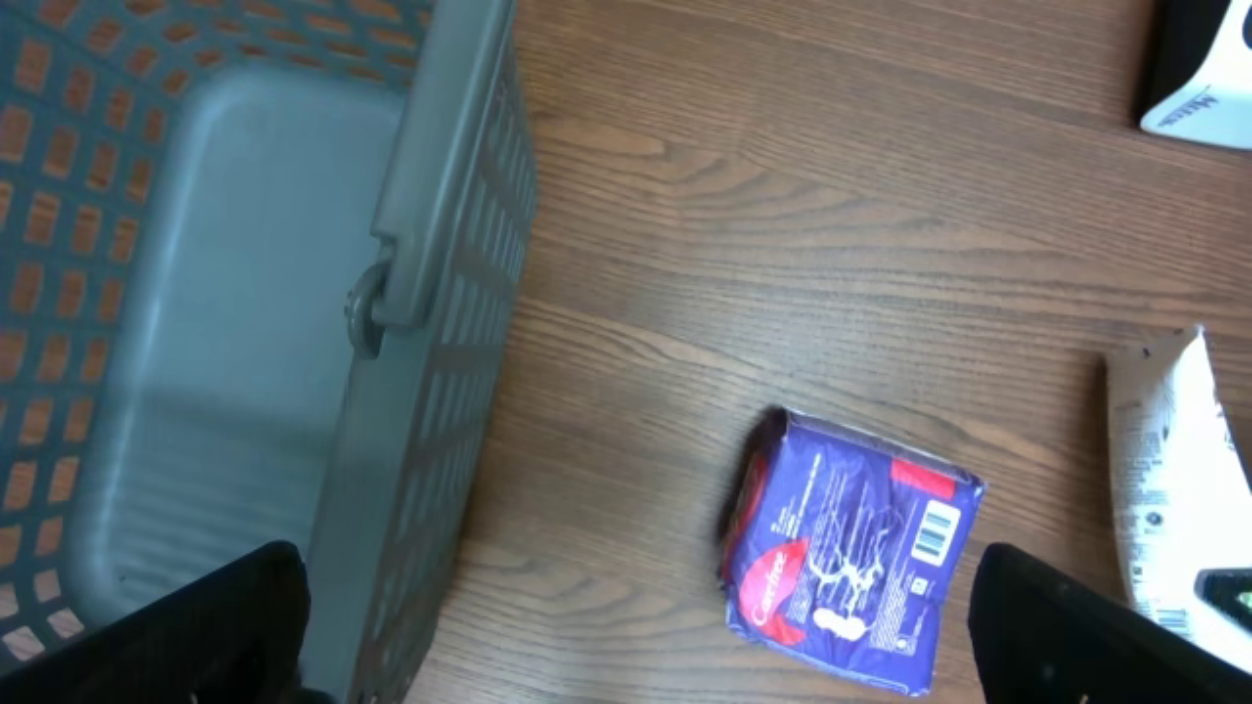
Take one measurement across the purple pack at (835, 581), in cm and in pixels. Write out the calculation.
True span ≈ 13.0 cm
Edges: (812, 664), (877, 438)
Apparent span = √((877 − 812)² + (664 − 438)²) = 235 px
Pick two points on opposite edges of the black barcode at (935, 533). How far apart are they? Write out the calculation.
True span ≈ 3.3 cm
Edges: (926, 562), (945, 504)
Apparent span = √((945 − 926)² + (562 − 504)²) = 61 px
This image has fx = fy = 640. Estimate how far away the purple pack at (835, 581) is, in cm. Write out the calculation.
Distance from the camera = focal length × true span ÷ apparent span = 640 × 13.0 ÷ 235 = 35.4 cm
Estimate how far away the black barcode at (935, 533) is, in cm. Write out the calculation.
Distance from the camera = focal length × true span ÷ apparent span = 640 × 3.3 ÷ 61 = 34.6 cm
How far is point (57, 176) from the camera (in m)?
0.337
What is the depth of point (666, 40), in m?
0.420
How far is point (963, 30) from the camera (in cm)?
41.2
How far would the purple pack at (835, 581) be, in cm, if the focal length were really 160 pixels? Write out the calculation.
Distance from the camera = focal length × true span ÷ apparent span = 160 × 13.0 ÷ 235 = 8.9 cm
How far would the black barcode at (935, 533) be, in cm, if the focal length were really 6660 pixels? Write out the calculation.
Distance from the camera = focal length × true span ÷ apparent span = 6660 × 3.3 ÷ 61 = 360.3 cm
